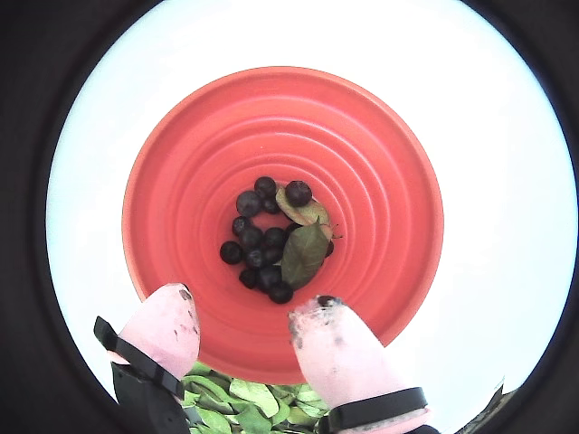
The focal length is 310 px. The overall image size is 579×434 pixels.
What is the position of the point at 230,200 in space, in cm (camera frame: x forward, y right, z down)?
(18.4, -2.0, -2.2)

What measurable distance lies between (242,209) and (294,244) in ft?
0.133

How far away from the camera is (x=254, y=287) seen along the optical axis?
17.6 centimetres

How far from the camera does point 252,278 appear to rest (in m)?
0.175

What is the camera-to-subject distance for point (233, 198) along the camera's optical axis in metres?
0.184

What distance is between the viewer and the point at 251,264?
0.173 m

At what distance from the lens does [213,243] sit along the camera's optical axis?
0.593 feet

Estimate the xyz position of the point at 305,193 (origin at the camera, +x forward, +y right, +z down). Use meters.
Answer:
(0.176, 0.023, -0.025)

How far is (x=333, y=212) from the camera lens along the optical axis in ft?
0.582

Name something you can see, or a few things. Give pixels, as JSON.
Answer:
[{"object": "bright red ribbed silicone cup", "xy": [181, 181]}]

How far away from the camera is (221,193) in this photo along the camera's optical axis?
18.3cm

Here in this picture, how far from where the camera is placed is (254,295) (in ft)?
0.574
